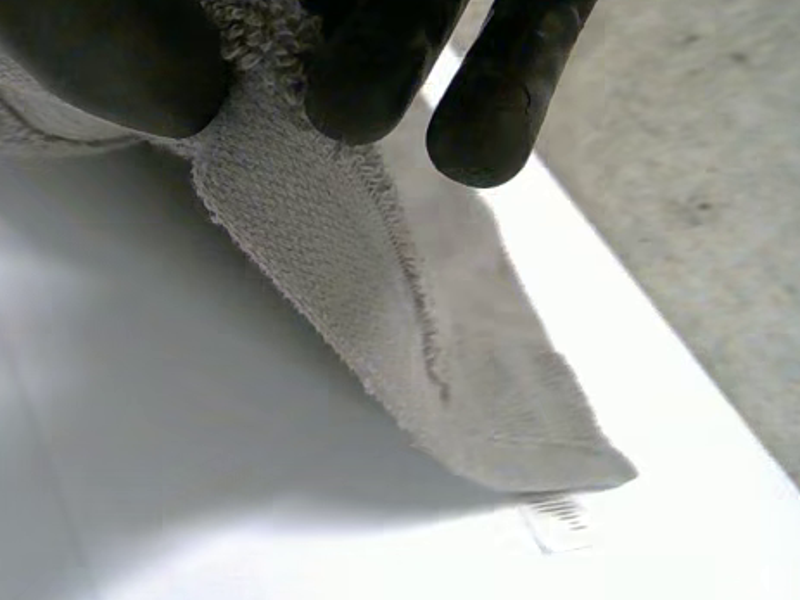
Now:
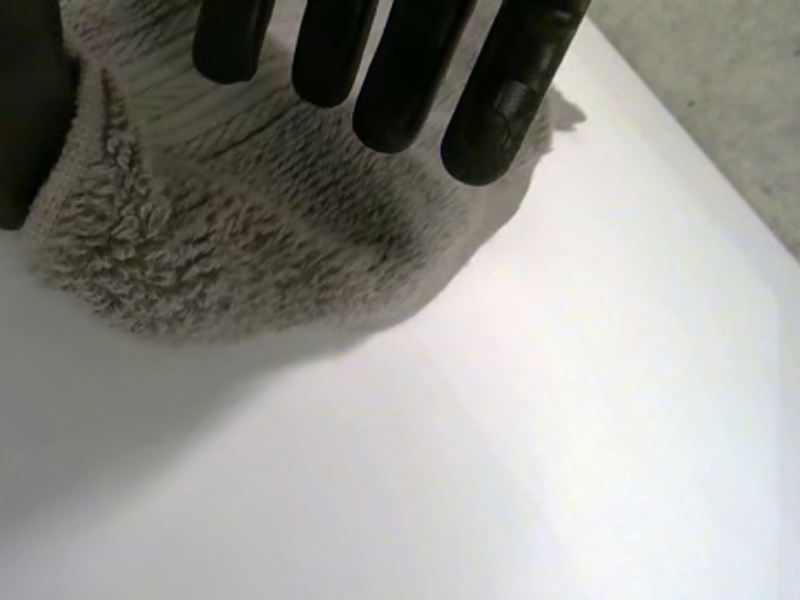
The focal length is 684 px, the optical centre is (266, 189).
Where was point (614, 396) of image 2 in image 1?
out of view
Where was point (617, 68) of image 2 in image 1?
[712, 408]
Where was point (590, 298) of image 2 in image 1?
out of view
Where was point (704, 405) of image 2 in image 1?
out of view
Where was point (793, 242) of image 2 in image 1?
out of view
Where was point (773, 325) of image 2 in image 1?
out of view
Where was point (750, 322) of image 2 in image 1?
out of view
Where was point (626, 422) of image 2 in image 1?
out of view
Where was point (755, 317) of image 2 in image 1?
out of view
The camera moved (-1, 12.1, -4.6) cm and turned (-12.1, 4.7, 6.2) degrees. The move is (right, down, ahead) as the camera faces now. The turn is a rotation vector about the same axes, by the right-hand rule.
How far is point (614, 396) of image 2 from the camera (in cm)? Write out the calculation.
In image 1: out of view, so can't triangulate
Estimated depth ≈ 23.4 cm
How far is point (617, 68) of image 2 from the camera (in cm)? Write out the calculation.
In image 1: (712, 408)
Lens distortion: small
Without the rotation = (712, 408) rotated by (12.1, -4.7, -6.2) degrees = (634, 209)
Shift in y = 209 - 68 = 141 px
Pixels from centre = 209 - 189 = 20 px
Depth = (focal length * move down - pixels from centre * move ahead) / shift = (684 * 12.1 - 20 * (-4.6)) / 141 = (8276.4 - (-92)) / 141 = 8368.4 / 141 = 59.4 cm
